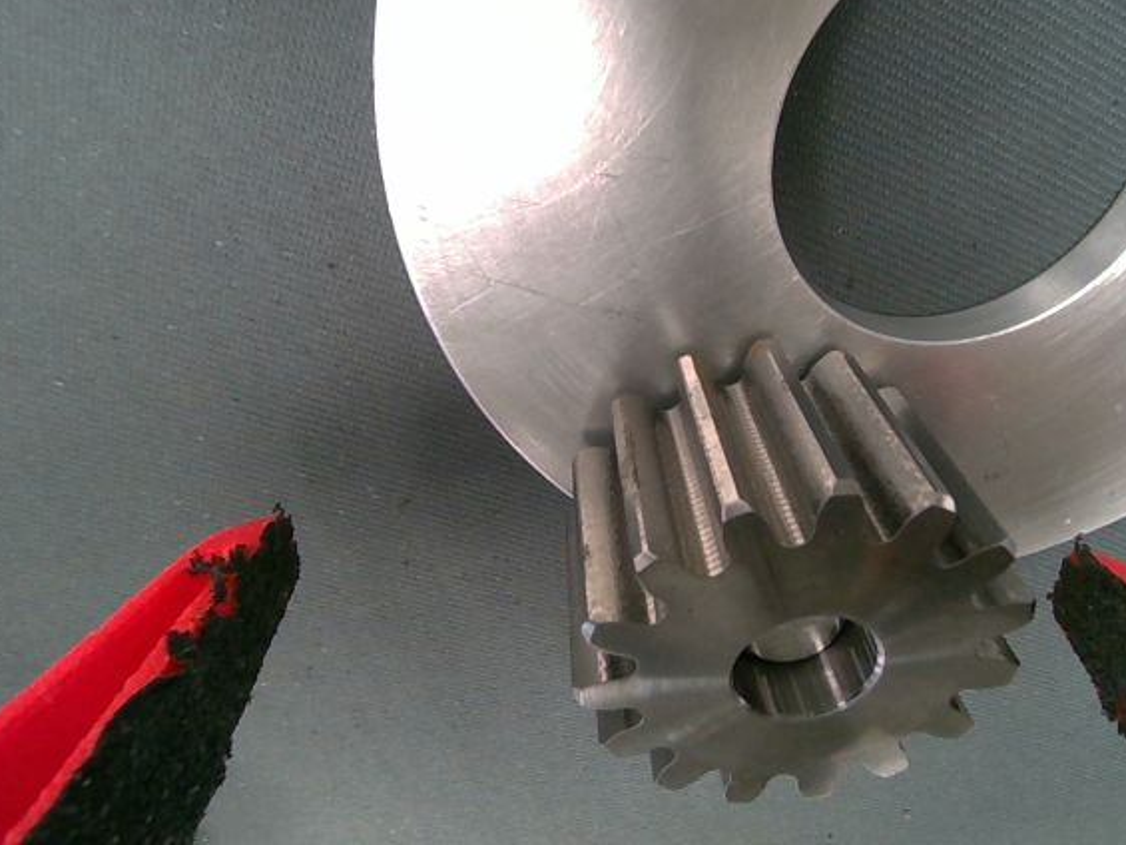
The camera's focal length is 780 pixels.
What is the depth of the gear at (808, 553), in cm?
8.6
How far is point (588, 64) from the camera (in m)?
0.082
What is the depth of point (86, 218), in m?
0.093
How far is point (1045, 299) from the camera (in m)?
0.104
